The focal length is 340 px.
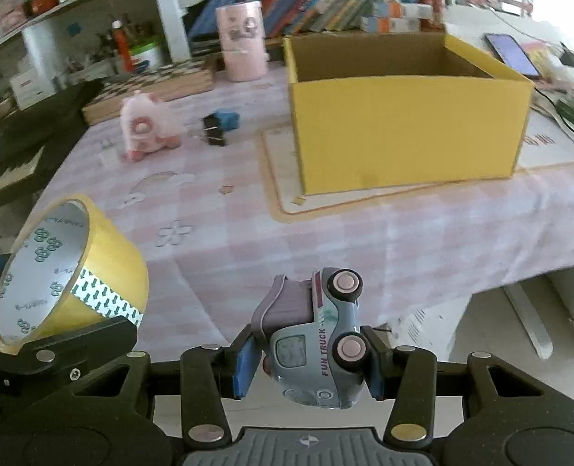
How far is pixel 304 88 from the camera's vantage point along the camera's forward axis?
0.264 meters

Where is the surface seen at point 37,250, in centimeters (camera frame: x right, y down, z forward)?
(-14.2, 0.8, 15.8)

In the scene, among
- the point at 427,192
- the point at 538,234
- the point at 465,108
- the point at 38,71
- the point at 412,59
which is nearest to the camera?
the point at 465,108

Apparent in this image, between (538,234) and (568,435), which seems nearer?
(568,435)

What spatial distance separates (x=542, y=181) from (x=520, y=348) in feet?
2.761

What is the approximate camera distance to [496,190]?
0.318 meters

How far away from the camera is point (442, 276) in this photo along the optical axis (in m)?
0.380

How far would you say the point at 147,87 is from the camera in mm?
606

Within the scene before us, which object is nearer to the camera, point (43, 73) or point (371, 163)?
point (371, 163)

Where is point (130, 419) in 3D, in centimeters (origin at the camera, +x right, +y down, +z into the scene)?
(-3.1, 3.6, 5.6)

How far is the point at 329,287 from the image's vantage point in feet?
0.398

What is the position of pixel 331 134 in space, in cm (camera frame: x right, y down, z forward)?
(3.8, -8.7, 29.4)

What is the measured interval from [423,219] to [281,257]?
141 millimetres

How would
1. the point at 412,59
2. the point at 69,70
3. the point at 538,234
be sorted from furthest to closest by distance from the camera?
the point at 69,70 > the point at 412,59 > the point at 538,234

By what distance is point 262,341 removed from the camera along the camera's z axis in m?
0.119

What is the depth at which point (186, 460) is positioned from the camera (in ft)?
0.157

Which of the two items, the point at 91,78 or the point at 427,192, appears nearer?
the point at 427,192

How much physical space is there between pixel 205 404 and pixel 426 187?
0.321 meters

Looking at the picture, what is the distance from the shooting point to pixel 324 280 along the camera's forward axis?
0.410ft

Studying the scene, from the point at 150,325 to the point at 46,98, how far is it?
0.771 metres

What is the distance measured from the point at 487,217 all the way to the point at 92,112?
2.400ft

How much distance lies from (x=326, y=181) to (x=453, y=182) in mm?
136

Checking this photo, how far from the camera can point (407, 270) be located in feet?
1.179
